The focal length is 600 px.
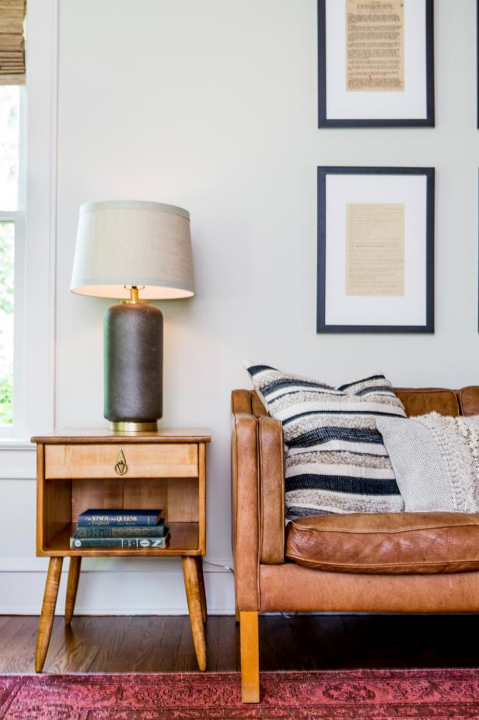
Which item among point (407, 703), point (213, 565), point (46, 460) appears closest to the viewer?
point (407, 703)

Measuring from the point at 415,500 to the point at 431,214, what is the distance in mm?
1196

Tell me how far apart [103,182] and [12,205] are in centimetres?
41

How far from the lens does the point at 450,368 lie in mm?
2354

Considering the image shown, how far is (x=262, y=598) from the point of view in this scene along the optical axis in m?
1.55

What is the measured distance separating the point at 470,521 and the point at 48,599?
123cm

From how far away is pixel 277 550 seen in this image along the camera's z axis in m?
1.54

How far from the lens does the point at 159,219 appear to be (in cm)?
191

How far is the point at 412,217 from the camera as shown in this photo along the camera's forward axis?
2346 millimetres

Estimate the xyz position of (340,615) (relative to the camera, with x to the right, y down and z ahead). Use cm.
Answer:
(38, 95, 221)

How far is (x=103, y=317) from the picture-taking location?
225cm

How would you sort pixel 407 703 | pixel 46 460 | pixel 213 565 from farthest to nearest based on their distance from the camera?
pixel 213 565 → pixel 46 460 → pixel 407 703

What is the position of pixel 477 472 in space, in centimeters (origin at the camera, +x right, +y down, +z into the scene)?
(68, 32, 170)

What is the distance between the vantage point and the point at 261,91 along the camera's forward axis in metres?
2.34

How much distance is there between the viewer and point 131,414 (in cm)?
197

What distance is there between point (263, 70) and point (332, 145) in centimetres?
40

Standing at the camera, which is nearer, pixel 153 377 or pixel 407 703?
pixel 407 703

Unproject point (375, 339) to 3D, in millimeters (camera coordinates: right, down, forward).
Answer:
(533, -79, 2348)

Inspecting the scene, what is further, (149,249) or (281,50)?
(281,50)

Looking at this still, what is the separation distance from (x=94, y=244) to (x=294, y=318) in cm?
84

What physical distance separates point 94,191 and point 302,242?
836 millimetres

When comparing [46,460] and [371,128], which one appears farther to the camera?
[371,128]

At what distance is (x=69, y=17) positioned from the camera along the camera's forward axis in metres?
2.32
